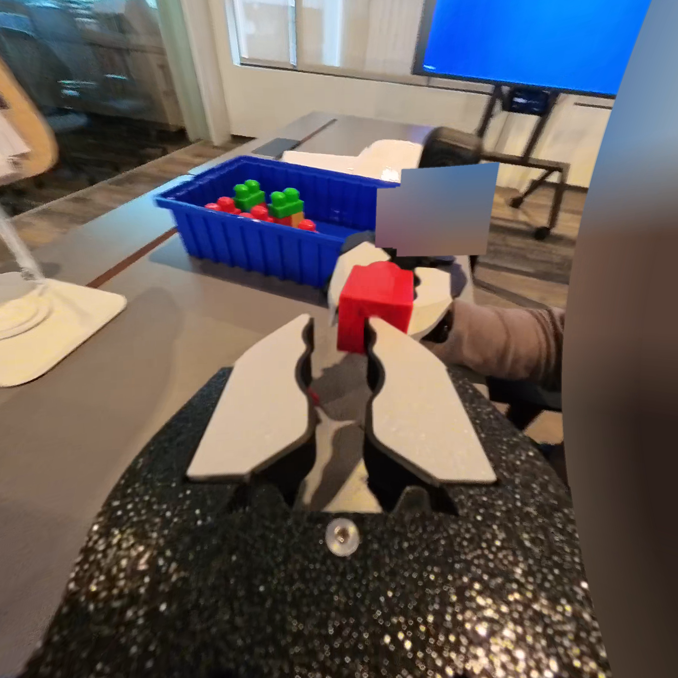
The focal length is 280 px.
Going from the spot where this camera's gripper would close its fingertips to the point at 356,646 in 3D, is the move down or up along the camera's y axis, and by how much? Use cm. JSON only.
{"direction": "down", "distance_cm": 5.1}

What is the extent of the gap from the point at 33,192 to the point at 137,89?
1.63 m

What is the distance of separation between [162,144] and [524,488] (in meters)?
4.49

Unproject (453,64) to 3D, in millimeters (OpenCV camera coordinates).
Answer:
(806, -1926, 1995)

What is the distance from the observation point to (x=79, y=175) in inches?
102.44

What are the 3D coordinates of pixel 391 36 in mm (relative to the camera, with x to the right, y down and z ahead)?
(543, -3138, 2947)

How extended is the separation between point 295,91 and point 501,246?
3053 millimetres

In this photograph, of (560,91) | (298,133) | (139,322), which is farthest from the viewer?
(560,91)

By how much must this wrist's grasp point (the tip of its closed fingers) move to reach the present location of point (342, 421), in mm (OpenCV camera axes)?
(4, 100, 171)

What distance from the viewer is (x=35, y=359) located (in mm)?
335

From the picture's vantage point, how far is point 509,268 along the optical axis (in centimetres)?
204.2

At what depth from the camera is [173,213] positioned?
1.510 feet

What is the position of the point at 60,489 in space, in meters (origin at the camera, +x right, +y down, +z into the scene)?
(-0.244, 0.132, 0.249)

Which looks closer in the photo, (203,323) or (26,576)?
(26,576)

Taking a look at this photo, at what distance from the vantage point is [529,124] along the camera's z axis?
2894mm

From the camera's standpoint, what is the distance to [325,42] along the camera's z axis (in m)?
3.10

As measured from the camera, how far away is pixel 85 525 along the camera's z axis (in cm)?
23.3

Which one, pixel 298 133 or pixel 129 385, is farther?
pixel 298 133

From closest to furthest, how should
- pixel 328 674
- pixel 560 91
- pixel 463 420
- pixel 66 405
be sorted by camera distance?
pixel 328 674
pixel 463 420
pixel 66 405
pixel 560 91

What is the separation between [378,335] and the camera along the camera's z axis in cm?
11.2

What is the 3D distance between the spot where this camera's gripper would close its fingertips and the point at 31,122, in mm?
497

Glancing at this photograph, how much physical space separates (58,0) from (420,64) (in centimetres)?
333.9

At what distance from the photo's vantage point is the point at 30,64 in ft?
7.41

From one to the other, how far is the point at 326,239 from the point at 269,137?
1046mm

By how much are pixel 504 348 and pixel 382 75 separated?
4079 mm

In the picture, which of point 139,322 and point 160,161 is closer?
point 139,322

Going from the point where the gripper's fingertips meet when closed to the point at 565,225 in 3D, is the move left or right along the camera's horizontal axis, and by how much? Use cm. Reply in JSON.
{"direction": "right", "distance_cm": 211.4}
